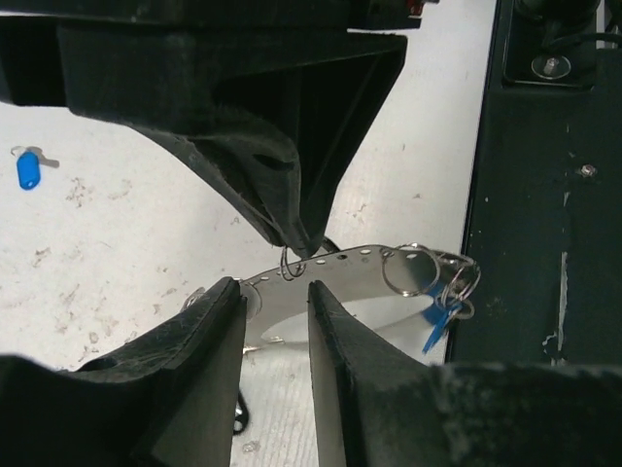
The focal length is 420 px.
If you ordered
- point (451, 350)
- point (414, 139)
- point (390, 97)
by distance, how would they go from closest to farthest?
1. point (451, 350)
2. point (414, 139)
3. point (390, 97)

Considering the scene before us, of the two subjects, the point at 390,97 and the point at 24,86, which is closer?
the point at 24,86

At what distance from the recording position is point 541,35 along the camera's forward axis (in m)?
0.39

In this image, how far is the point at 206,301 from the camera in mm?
115

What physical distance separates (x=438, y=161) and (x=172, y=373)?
0.33 metres

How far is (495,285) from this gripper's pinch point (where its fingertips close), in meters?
0.21

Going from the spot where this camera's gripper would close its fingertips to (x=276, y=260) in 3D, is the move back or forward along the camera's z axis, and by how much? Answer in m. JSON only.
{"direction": "forward", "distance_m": 0.183}

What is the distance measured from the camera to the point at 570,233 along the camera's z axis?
30.8 cm

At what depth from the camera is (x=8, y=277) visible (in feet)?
1.18

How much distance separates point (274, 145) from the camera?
0.08 metres

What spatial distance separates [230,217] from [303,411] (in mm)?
166

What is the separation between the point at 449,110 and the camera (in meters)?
0.38

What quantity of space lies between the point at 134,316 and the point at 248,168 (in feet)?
0.87

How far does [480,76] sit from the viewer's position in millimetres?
389

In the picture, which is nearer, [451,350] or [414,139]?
[451,350]

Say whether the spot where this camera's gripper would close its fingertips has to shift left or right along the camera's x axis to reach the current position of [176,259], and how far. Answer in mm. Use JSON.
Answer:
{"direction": "left", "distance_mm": 99}

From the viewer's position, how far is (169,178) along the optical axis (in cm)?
38.6

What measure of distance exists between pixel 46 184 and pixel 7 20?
415 mm

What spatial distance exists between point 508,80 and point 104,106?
39.7 centimetres

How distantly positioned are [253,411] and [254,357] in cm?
3.6

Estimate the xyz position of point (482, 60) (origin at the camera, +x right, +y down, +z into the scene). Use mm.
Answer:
(158, -159, 397)

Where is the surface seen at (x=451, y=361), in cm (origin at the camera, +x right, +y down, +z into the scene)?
(9.2, 8.4, 28.1)

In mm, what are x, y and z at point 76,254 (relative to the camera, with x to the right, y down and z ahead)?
(-209, 19, 361)

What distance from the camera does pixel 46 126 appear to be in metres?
0.45

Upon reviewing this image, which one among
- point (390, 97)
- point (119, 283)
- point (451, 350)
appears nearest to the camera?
point (451, 350)

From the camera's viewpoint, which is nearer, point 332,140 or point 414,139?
point 332,140

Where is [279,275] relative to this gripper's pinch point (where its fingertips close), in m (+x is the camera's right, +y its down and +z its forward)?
(0.001, -0.002, 0.019)
